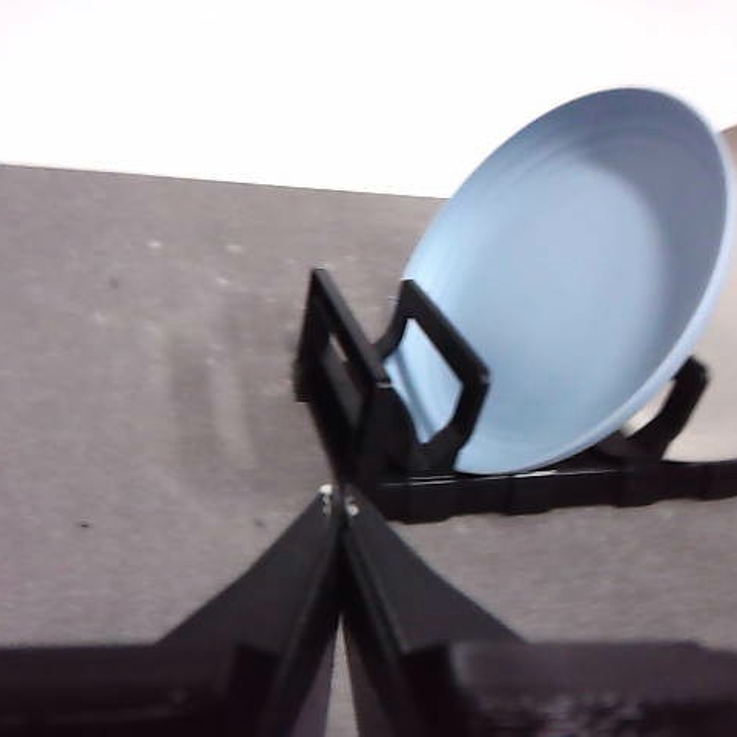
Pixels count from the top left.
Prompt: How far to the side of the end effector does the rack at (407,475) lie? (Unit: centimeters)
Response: Probably 3.2 centimeters to the right.

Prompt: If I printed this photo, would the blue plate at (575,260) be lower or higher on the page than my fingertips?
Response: The blue plate at (575,260) is higher in the photo.

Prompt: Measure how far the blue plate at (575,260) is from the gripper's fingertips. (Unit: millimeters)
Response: 271 millimeters, roughly.

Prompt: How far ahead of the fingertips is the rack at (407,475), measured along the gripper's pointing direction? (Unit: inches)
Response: It's 6.8 inches.

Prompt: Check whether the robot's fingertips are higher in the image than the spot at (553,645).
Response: Yes.

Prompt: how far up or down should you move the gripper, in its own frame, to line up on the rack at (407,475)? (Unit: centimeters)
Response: You'd move 8.9 centimeters down.

